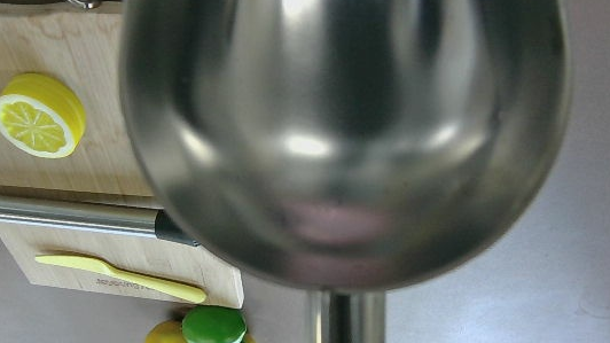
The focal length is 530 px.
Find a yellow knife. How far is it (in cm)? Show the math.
Location: (181, 290)
Endpoints: (47, 254), (205, 296)
Size in the image = sqrt((205 - 47)**2 + (296 - 254)**2) = 163 px
Physical size ~ 15.9 cm
Depth = focal length * physical size / size in the image = 530 * 15.9 / 163 = 51.7 cm
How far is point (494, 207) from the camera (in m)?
0.128
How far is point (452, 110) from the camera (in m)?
0.119
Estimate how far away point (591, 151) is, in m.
0.362
